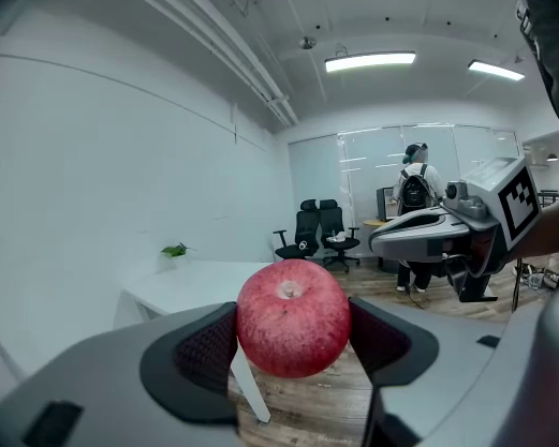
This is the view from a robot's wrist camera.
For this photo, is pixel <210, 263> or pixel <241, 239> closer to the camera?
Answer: pixel <210, 263>
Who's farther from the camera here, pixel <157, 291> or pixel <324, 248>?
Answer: pixel <324, 248>
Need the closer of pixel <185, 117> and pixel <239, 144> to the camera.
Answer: pixel <185, 117>
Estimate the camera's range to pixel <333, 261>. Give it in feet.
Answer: about 8.5 ft
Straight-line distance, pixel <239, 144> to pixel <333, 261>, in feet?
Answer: about 7.6 ft
